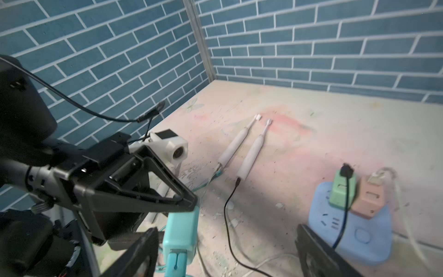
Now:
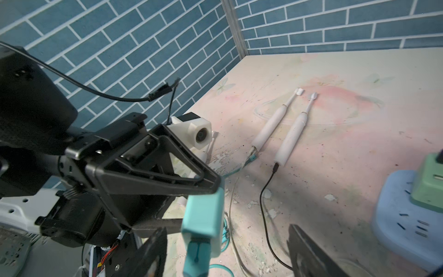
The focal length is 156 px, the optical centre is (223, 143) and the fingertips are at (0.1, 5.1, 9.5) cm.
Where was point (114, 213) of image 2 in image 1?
[91, 228]
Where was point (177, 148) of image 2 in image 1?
[160, 169]
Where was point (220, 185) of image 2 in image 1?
[196, 203]
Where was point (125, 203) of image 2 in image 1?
[105, 218]
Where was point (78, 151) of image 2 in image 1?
[68, 172]
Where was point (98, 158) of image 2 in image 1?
[87, 178]
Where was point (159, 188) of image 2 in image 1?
[144, 207]
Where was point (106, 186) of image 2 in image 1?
[93, 204]
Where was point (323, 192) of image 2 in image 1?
[274, 201]
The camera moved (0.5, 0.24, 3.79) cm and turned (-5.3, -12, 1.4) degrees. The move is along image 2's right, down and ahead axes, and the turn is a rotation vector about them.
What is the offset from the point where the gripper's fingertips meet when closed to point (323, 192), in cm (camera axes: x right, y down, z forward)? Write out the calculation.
Same point in image 1: (274, 201)
Lens distortion: small
Without the rotation = (274, 201) rotated by (5.3, 12, -1.4) degrees = (313, 188)
Disparity in x = 313 - 323 = -10 px
Pixels from centre = 313 - 223 = 90 px
Depth = (focal length · move right - pixels from centre · move ahead) / disparity = (156 · 0.5 - 90 · 3.79) / (-10) = (78 - 341.1) / (-10) = -263.1 / (-10) = 26.3 cm
Right of the camera ≈ 16.9 cm
Down from the camera ≈ 7.7 cm
From the fingertips = (right, down, depth) - fingertips = (16.9, 7.7, 26.3) - (0.1, 5.1, 9.5) = (16.8, 2.6, 16.8) cm
Is that point where the fingertips would close? no
